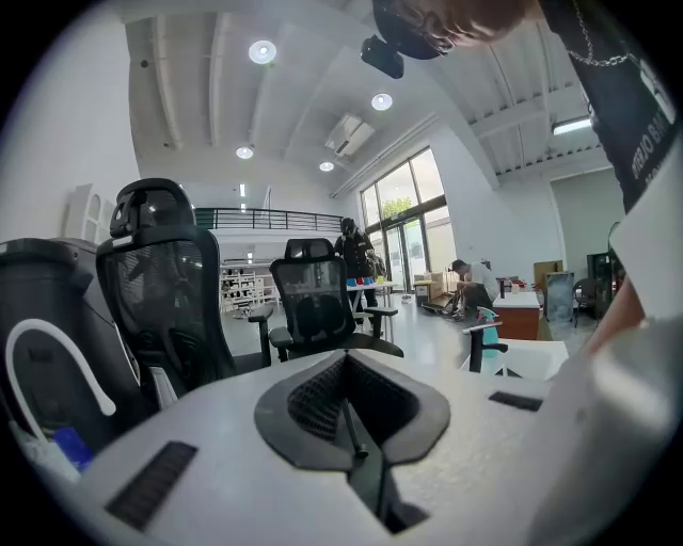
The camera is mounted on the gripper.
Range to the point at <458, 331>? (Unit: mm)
1846 mm.

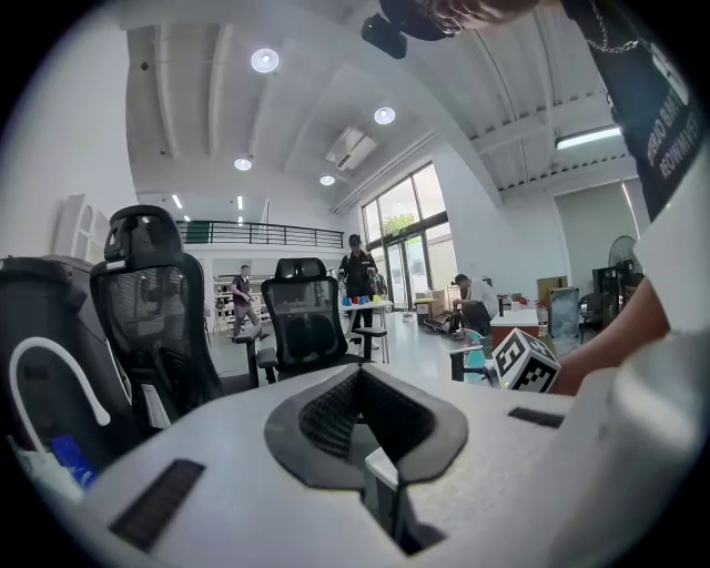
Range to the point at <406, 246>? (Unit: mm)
5309 mm.

